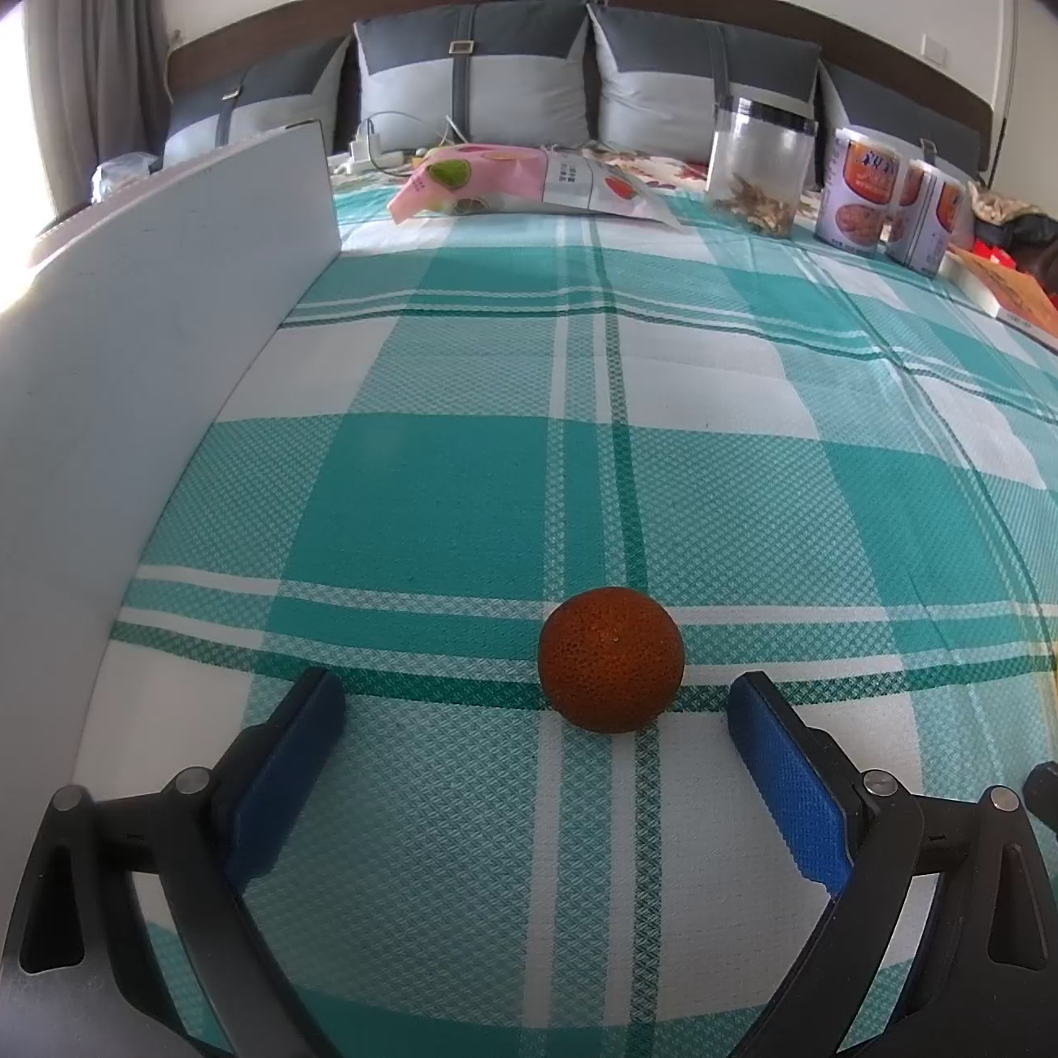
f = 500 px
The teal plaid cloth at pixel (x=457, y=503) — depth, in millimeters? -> 148 mm
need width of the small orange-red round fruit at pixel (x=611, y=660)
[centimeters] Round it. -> 3 cm
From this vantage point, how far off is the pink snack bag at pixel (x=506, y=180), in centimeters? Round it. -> 30 cm
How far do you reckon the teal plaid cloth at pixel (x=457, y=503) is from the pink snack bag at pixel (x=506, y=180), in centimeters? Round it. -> 29 cm
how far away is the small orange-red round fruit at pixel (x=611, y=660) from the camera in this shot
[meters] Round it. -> 0.10 m
